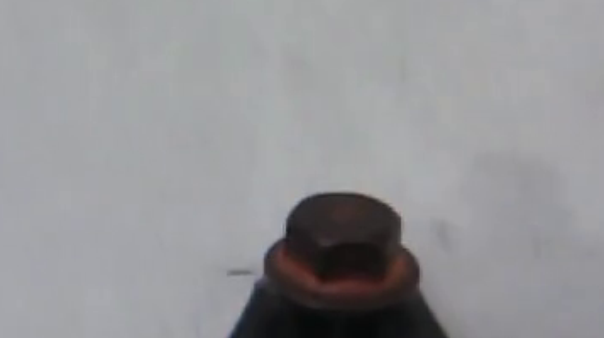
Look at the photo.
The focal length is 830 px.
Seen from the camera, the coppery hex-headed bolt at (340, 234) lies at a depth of 10.1 centimetres.
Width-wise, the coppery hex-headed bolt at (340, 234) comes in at 1.4 centimetres.
